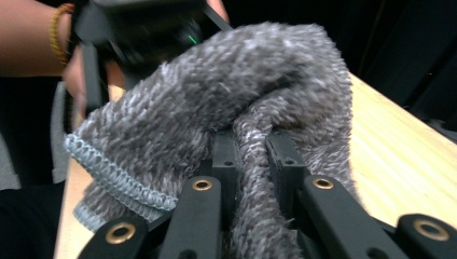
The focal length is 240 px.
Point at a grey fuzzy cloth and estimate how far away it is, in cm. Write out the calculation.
Pixel: (226, 118)
Opposite edges: (66, 147), (349, 138)
Apparent size = √((349 - 66)² + (147 - 138)²) = 283 px
Real size ≈ 11.7 cm
Distance = focal length · real size / apparent size = 240 · 11.7 / 283 = 9.9 cm
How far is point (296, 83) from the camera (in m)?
0.09
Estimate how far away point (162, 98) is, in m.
0.08
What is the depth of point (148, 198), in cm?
8.3
